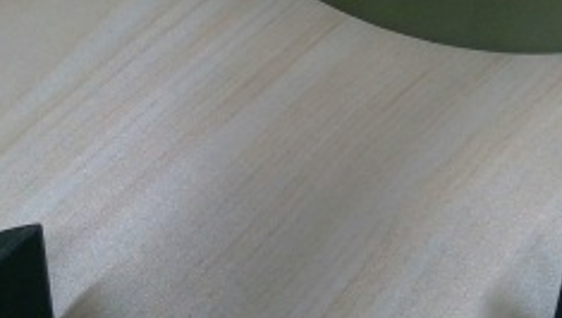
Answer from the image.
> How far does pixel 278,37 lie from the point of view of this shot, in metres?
0.134 metres
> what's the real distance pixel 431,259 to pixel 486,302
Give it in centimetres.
1.3 centimetres
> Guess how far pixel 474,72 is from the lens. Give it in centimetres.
13.0 centimetres
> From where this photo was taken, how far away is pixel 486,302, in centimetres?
10.0 centimetres
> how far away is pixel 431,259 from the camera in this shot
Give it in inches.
4.1 inches
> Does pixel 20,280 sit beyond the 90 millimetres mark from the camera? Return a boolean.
false
